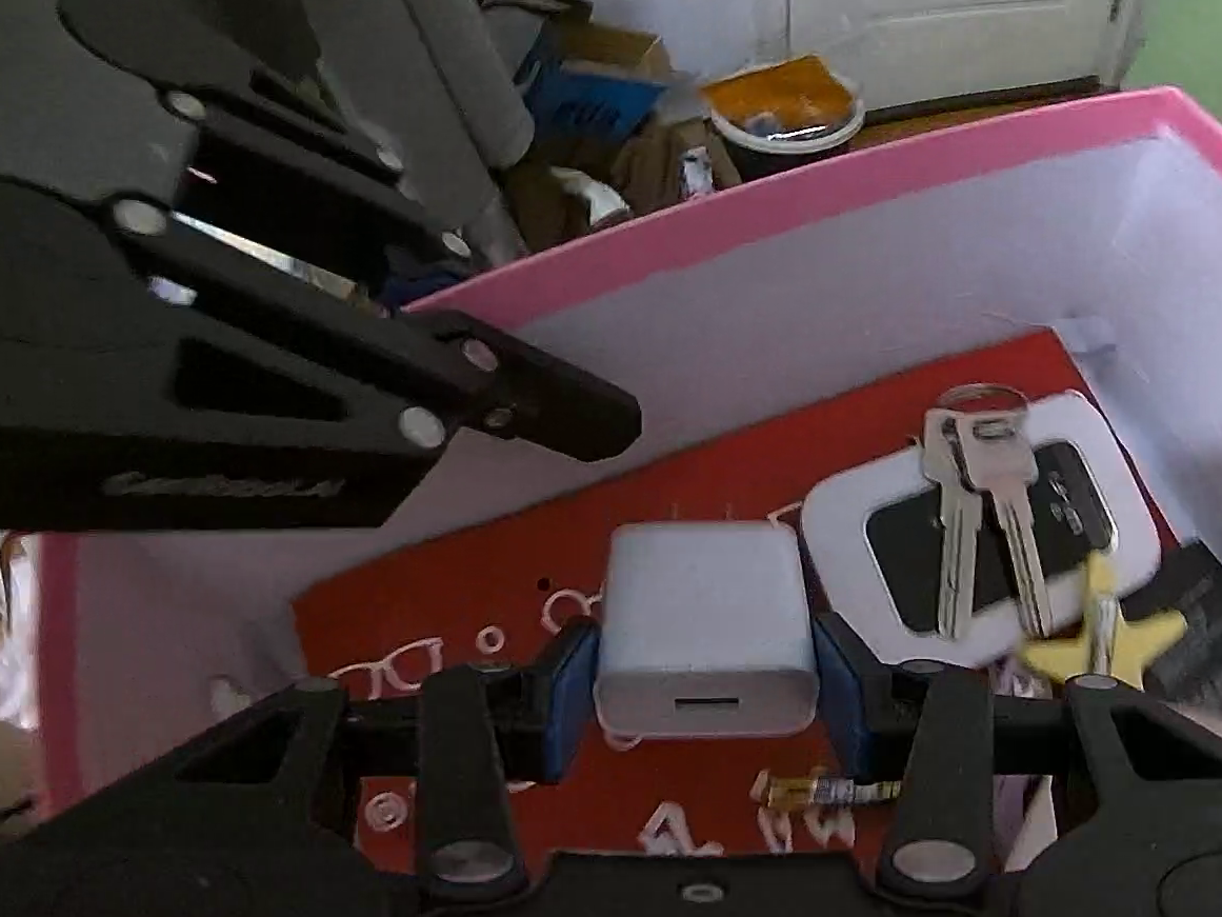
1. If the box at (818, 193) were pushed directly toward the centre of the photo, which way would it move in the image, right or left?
left
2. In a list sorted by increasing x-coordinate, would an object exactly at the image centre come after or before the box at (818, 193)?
before
